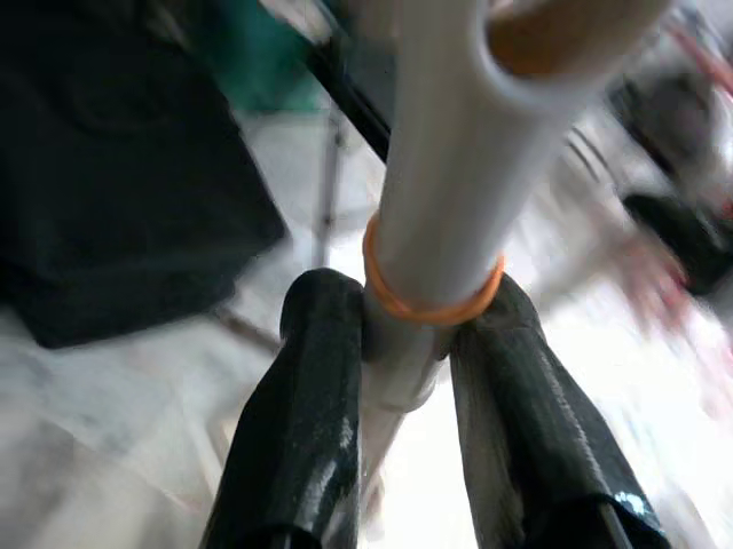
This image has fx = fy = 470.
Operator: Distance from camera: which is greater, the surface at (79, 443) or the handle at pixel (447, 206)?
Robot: the surface at (79, 443)
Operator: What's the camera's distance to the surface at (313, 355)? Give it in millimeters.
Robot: 67 millimeters
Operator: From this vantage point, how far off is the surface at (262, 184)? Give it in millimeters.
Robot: 775 millimeters
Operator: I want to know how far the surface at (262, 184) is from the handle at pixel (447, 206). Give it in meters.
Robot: 0.749 meters
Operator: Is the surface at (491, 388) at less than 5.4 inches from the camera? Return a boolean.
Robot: true
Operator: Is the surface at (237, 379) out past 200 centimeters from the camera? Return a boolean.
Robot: false
